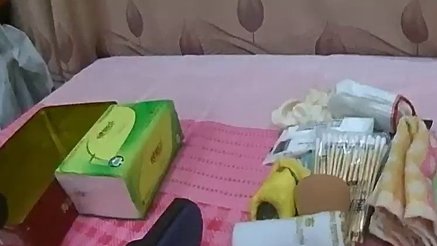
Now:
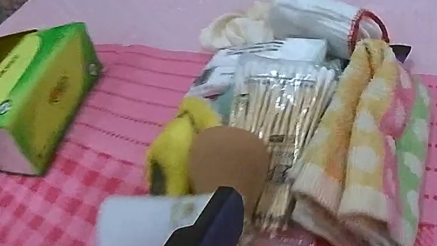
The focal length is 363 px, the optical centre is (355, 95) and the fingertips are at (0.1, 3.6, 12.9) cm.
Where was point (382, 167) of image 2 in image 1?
[426, 193]
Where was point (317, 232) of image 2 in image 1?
[385, 239]
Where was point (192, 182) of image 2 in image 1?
[298, 211]
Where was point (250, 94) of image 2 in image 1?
[328, 155]
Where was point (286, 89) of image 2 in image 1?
[354, 150]
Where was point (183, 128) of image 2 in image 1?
[286, 177]
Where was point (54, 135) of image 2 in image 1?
[152, 188]
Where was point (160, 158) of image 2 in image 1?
[269, 198]
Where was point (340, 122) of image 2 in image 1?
[397, 168]
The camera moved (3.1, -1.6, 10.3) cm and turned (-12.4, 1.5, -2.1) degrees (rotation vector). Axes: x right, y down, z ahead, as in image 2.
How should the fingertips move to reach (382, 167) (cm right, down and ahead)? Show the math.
In image 1: (426, 193)
Lens distortion: too large to triangulate
Depth by eye ≈ 15.9 cm
Right of the camera = (x − centre x) × depth / focal length = (382 − 355) × 15.9 / 363 = 1.2 cm
Down from the camera = (y − centre y) × depth / focal length = (167 − 95) × 15.9 / 363 = 3.2 cm
From the fingertips = (right, down, depth) − fingertips = (1.2, 3.2, 15.9) − (0.1, 3.6, 12.9) = (1.1, -0.4, 3.0) cm
Between the fingers? no
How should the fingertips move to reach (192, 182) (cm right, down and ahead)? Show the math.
In image 1: (298, 211)
Lens distortion: too large to triangulate
Depth by eye ≈ 16.4 cm
Right of the camera ≈ -8.1 cm
Down from the camera ≈ 4.3 cm
From the fingertips = (right, down, depth) − fingertips = (-8.1, 4.3, 16.4) − (0.1, 3.6, 12.9) = (-8.2, 0.7, 3.5) cm
Between the fingers? no
